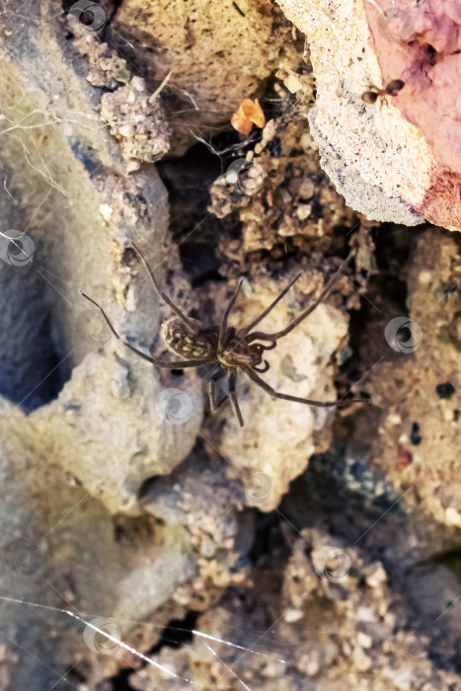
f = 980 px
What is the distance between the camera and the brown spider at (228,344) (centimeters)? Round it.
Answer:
About 14 cm.
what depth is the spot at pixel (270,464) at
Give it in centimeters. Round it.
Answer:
About 15 cm.
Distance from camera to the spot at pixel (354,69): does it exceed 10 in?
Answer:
No.
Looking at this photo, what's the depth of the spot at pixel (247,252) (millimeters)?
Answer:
About 147 mm.
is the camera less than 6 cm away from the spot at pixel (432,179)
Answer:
No.
